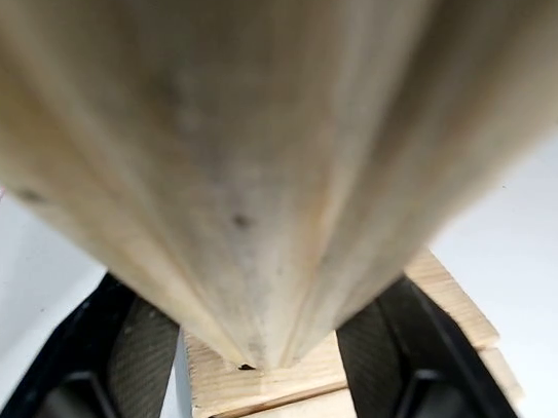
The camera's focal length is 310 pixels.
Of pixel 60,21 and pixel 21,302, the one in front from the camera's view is pixel 60,21.
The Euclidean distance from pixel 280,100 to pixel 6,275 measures 0.298 m.
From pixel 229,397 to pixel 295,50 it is 0.148 m.
